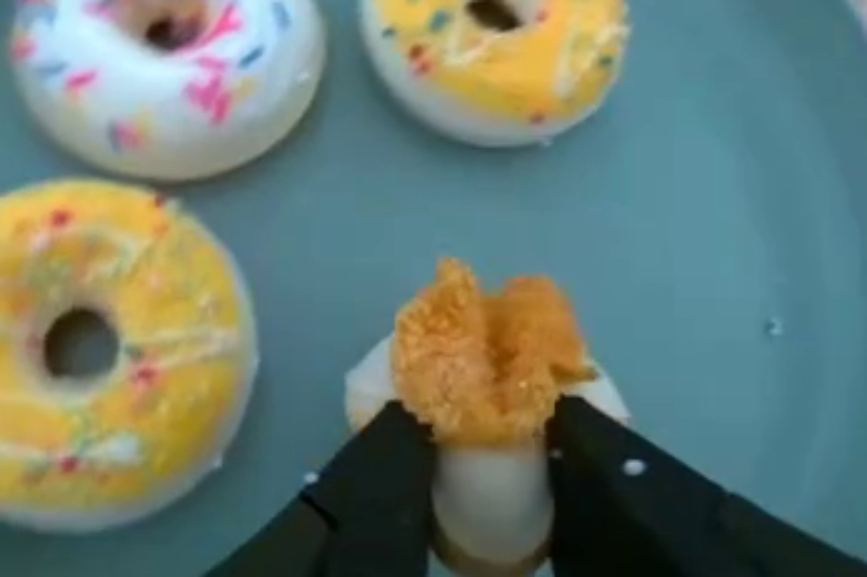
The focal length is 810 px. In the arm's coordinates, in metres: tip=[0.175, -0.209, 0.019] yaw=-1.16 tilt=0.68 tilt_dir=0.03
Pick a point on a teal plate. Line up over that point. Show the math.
Teal plate: pixel (795, 293)
Where the gripper would land: (476, 417)
Offset right in the picture ≈ 0.070 m
Offset up in the picture ≈ 0.025 m
Picture right, in the arm's axes = (cos(yaw), sin(yaw)) = (cos(-1.16), sin(-1.16)) = (0.399, -0.917)
Picture up, in the arm's axes = (-sin(yaw), cos(yaw)) = (0.917, 0.399)
Move = offset right × picture right + offset up × picture up = 0.070 × (0.399, -0.917) + 0.025 × (0.917, 0.399) = (0.051, -0.054) m
New position = tip + move = (0.175, -0.209) + (0.051, -0.054) = (0.226, -0.263) m
Length of the move = √(0.051² + (-0.054)²) = 0.074 m
Lined up to begin with (within 0.02 m)? 0.074 ≥ 0.02, so no
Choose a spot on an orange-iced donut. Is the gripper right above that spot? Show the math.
Orange-iced donut: pixel (488, 358)
Where the gripper would land: (476, 417)
Offset right in the picture ≈ -0.001 m
Offset up in the picture ≈ 0.006 m
Picture right, in the arm's axes = (cos(yaw), sin(yaw)) = (cos(-1.16), sin(-1.16)) = (0.399, -0.917)
Picture up, in the arm's axes = (-sin(yaw), cos(yaw)) = (0.917, 0.399)
Move = offset right × picture right + offset up × picture up = -0.001 × (0.399, -0.917) + 0.006 × (0.917, 0.399) = (0.005, 0.003) m
New position = tip + move = (0.175, -0.209) + (0.005, 0.003) = (0.180, -0.206) m
Length of the move = √(0.005² + 0.003²) = 0.006 m
Lined up (within 0.02 m)? 0.006 < 0.02, so yes
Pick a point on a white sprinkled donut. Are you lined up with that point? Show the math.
White sprinkled donut: pixel (168, 23)
Where the gripper would land: (476, 417)
Offset right in the picture ≈ -0.045 m
Offset up in the picture ≈ 0.065 m
Picture right, in the arm's axes = (cos(yaw), sin(yaw)) = (cos(-1.16), sin(-1.16)) = (0.399, -0.917)
Picture up, in the arm's axes = (-sin(yaw), cos(yaw)) = (0.917, 0.399)
Move = offset right × picture right + offset up × picture up = -0.045 × (0.399, -0.917) + 0.065 × (0.917, 0.399) = (0.042, 0.067) m
New position = tip + move = (0.175, -0.209) + (0.042, 0.067) = (0.217, -0.142) m
Length of the move = √(0.042² + 0.067²) = 0.079 m
Lined up (within 0.02 m)? 0.079 ≥ 0.02, so no
